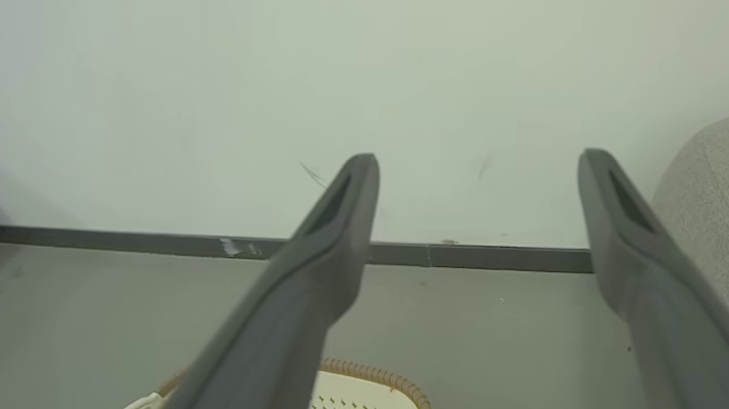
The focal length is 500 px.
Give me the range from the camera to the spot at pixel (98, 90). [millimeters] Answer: 790 millimeters
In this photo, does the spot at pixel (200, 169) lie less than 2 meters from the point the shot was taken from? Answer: yes
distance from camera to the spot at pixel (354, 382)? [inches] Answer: 20 inches
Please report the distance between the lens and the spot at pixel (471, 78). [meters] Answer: 0.57 meters
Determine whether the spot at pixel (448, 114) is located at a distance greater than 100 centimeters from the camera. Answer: no
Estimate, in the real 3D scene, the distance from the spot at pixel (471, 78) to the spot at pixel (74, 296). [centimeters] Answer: 78 centimeters
